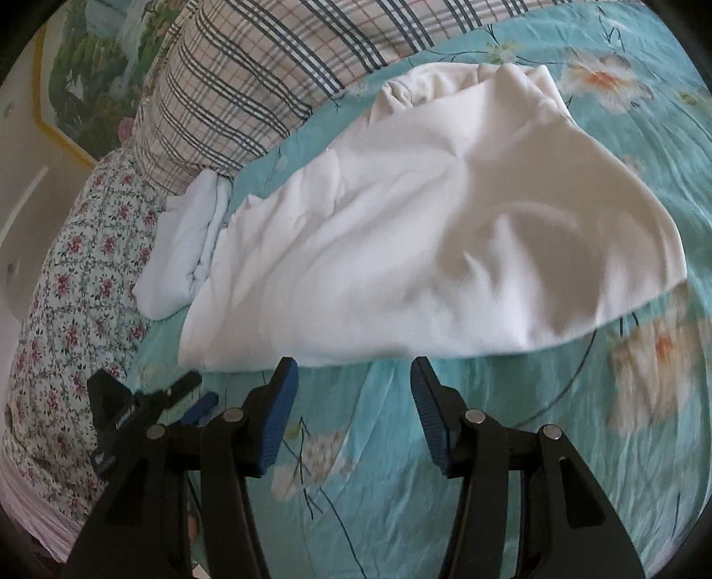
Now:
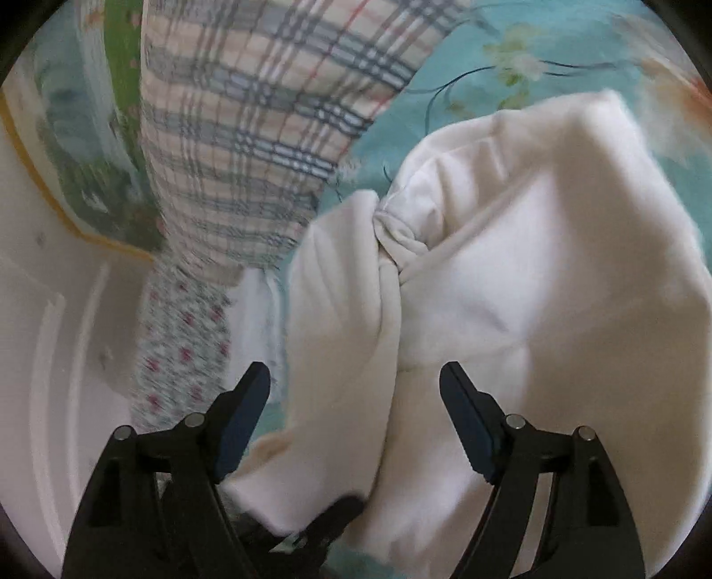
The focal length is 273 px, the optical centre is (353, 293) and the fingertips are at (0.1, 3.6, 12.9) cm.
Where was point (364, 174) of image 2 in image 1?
[370, 91]
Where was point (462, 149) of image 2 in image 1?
[453, 74]
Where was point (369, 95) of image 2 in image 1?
[396, 49]
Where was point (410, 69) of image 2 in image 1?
[431, 43]
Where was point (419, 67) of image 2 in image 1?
[436, 44]
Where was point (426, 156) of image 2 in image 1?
[429, 70]
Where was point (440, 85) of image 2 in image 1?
[448, 53]
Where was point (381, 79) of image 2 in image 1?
[410, 42]
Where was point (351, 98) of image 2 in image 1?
[383, 46]
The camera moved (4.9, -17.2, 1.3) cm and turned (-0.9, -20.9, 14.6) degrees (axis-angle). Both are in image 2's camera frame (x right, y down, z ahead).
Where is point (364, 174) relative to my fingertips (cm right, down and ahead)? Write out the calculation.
Same point in image 1: (370, 91)
Lens distortion: too large to triangulate
Depth by eye ≈ 27.7 cm
Right of the camera ≈ 1.1 cm
Down from the camera ≈ -13.0 cm
Offset = (right, down, depth) − fingertips = (1.1, -13.0, 27.7) − (0.1, 3.6, 12.9) = (1.0, -16.6, 14.8) cm
Between the fingers? no
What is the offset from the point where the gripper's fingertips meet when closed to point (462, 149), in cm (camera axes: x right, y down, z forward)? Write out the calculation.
Same point in image 1: (453, 74)
Lens distortion: too large to triangulate
Depth by eye ≈ 16.4 cm
Right of the camera ≈ 7.8 cm
Down from the camera ≈ -10.3 cm
Offset = (right, down, depth) − fingertips = (7.8, -10.3, 16.4) − (0.1, 3.6, 12.9) = (7.7, -13.9, 3.5) cm
Between the fingers? no
